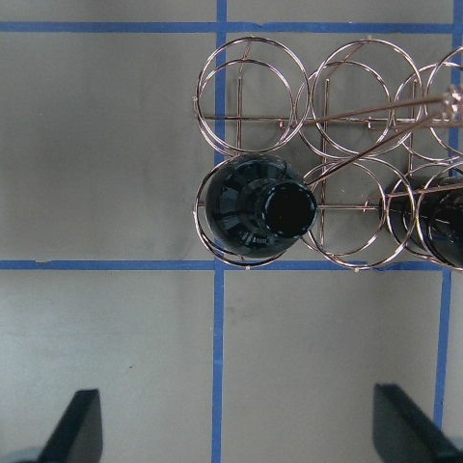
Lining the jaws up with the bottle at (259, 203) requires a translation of fifteen millimetres to the right and sixty-eight millimetres up.
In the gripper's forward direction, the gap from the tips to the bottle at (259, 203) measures fifty-four millimetres.
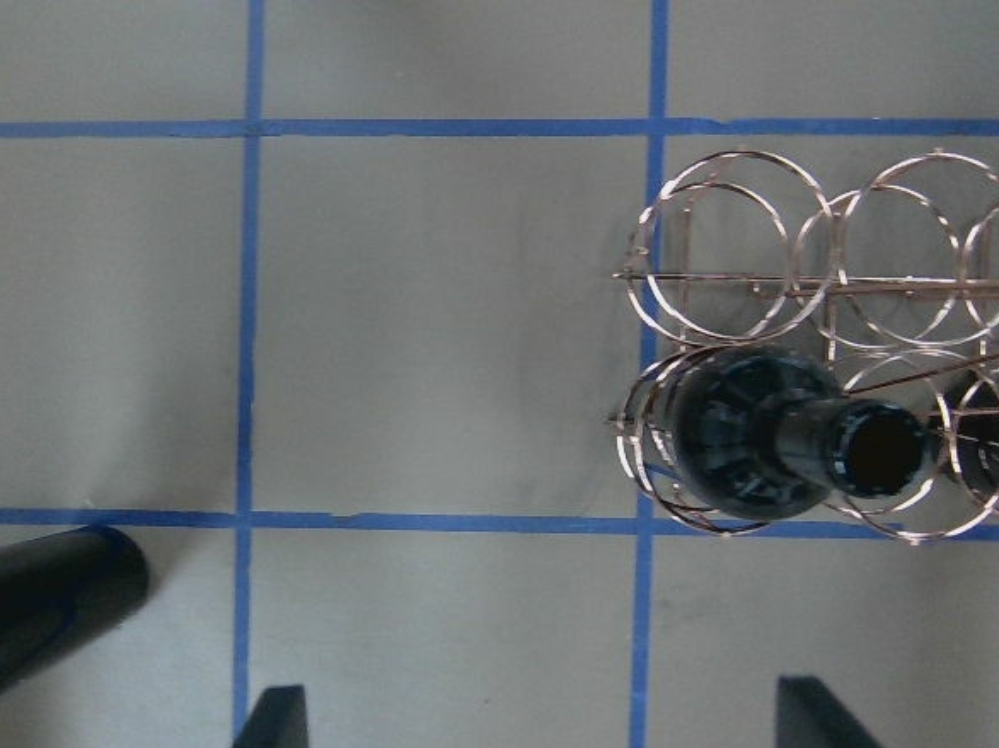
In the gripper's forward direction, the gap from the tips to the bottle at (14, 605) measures one hundred ninety-nine millimetres.
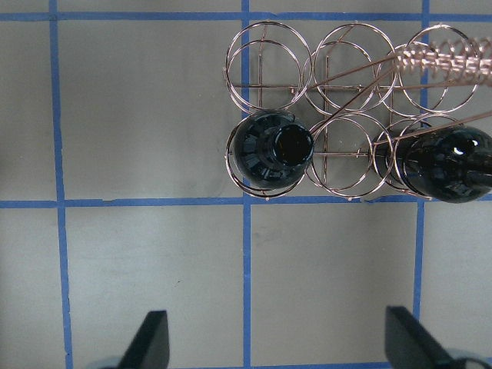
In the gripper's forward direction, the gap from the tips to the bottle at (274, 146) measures sixty-five millimetres.
